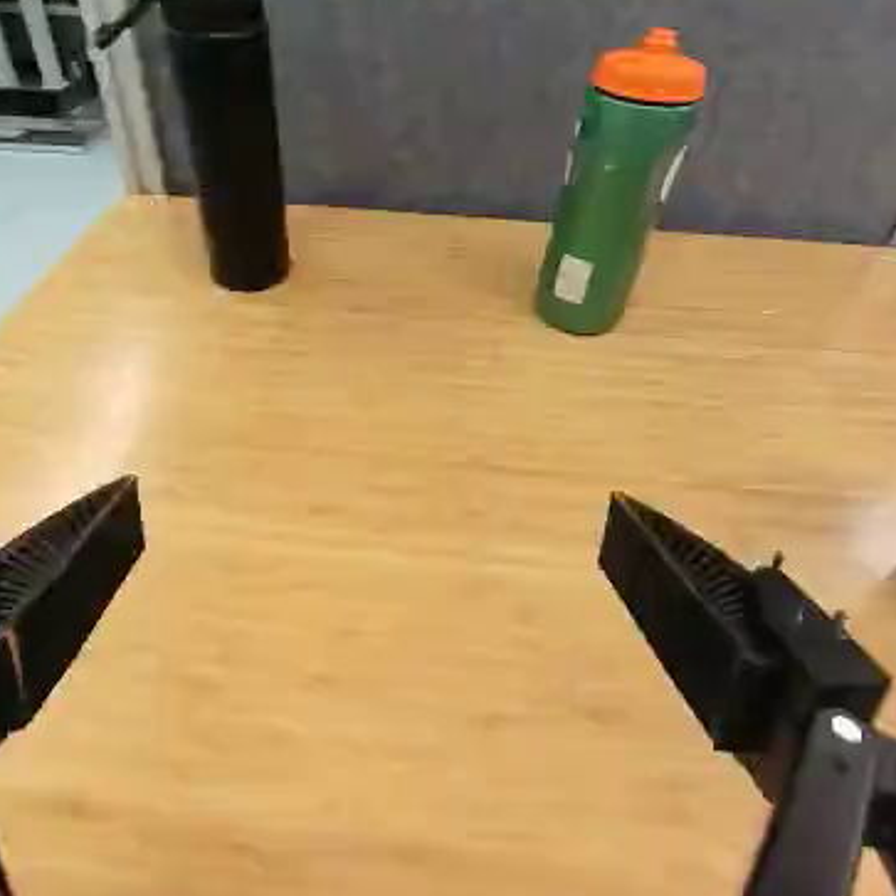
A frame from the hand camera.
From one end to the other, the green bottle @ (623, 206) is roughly 212 mm.
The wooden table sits 273 mm from the camera.
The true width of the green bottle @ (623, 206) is 68 mm.
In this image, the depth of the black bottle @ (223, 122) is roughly 412 mm.
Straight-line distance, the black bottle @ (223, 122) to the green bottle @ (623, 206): 281 mm.
